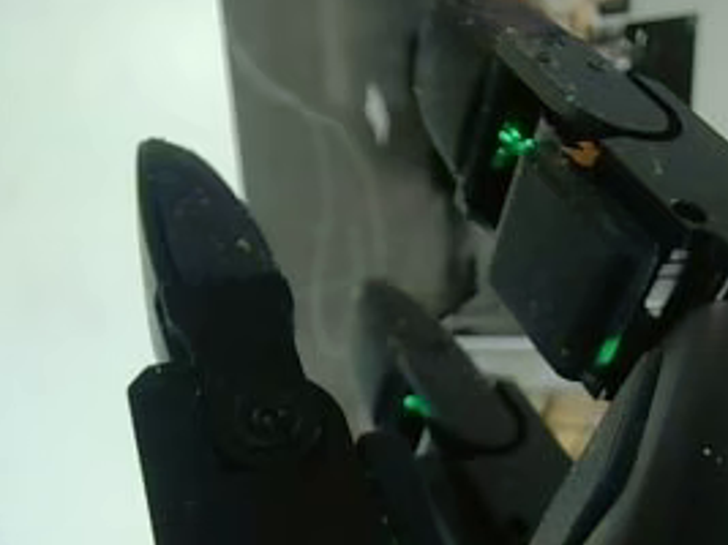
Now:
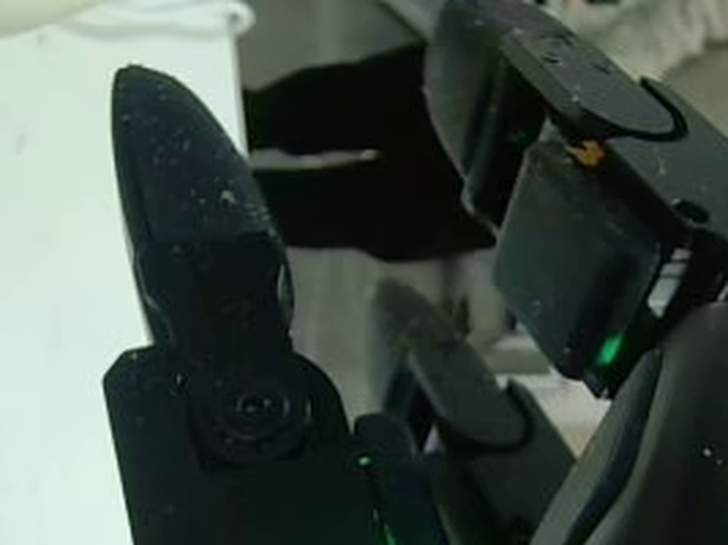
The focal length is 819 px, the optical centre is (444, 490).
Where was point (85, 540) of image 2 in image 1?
[68, 515]
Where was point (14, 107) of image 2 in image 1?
out of view
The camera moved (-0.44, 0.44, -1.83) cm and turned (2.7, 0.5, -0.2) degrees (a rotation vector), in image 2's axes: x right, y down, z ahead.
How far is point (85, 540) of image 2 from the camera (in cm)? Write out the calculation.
Same point in image 1: (68, 515)
Lens distortion: small
Corrected for the turn = (68, 515) rotated by (-2.7, -0.5, 0.2) degrees = (58, 553)
Disparity in x = 58 - 85 = -27 px
Pixels from centre = 58 - 444 = -386 px
Depth = (focal length · move right - pixels from centre · move ahead) / disparity = (819 · (-0.44) - (-386) · (-1.83)) / (-27) = (-360.36 - 706.38) / (-27) = -1066.74 / (-27) = 39.5 cm
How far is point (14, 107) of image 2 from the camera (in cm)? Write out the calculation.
Same point in image 1: out of view, so can't triangulate
Estimated depth ≈ 33.8 cm
